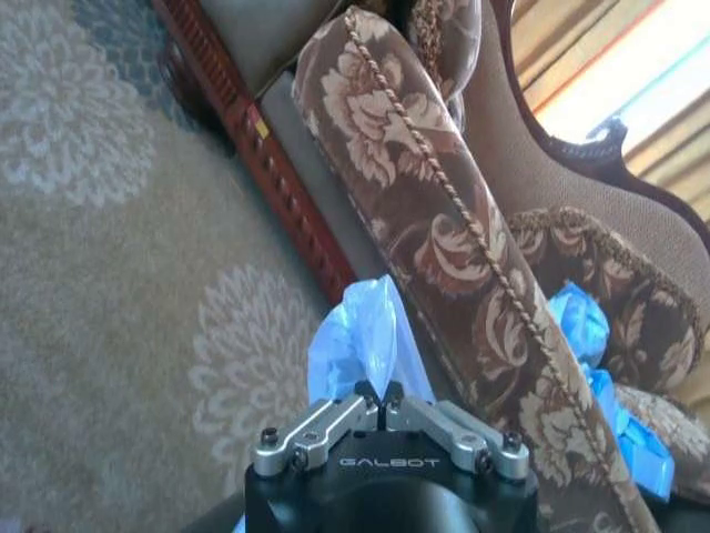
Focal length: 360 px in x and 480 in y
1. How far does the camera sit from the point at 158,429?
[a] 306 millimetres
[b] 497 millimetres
[b]
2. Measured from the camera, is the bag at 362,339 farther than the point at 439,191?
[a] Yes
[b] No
[b]
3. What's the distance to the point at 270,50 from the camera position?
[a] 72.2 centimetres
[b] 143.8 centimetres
[a]
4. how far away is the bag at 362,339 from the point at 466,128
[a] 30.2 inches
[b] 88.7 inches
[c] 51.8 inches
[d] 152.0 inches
[c]
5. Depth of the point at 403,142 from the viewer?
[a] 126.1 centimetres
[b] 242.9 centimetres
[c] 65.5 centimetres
[c]
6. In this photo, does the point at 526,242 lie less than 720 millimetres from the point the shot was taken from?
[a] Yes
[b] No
[b]
